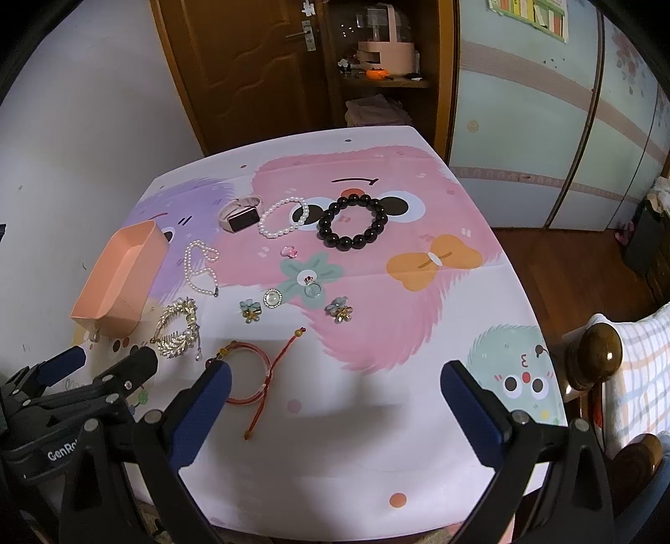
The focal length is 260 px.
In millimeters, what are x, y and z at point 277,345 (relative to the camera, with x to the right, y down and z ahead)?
(-54, 52, 228)

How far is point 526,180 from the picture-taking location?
34.96 inches

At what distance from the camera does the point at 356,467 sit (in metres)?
0.161

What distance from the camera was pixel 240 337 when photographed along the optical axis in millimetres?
236

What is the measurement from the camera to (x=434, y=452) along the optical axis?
0.159 metres

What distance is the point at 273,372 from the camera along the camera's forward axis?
0.699 feet

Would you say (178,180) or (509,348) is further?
(178,180)

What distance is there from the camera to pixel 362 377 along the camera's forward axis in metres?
0.203

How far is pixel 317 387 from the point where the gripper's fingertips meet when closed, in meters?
0.088

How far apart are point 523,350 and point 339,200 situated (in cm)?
27.8

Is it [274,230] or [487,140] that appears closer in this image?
[274,230]

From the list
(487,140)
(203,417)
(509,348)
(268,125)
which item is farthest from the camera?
(268,125)

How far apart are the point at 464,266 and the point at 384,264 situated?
0.296 feet

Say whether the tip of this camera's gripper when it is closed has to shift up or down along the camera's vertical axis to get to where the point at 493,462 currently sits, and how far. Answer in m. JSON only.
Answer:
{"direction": "down", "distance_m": 0.019}

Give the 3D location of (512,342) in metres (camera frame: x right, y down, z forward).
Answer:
(0.168, 0.052, 0.198)

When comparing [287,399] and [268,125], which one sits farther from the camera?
[268,125]

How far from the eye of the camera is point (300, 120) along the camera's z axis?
1264 millimetres

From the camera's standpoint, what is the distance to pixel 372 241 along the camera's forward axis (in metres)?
0.283

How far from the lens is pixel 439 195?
1.074ft

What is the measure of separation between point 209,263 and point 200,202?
170mm

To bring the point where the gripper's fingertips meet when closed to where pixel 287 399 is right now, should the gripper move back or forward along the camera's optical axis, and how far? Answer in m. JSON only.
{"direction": "forward", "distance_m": 0.069}

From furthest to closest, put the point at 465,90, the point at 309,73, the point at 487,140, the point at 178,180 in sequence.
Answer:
the point at 309,73 > the point at 487,140 > the point at 465,90 > the point at 178,180

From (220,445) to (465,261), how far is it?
1.011 ft

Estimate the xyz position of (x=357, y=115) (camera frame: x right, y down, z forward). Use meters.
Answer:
(0.102, -0.812, 1.002)

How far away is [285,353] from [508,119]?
1093 millimetres

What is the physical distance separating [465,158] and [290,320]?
0.986 metres

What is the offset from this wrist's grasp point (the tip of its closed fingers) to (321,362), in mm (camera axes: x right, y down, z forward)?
(-13, 28, 86)
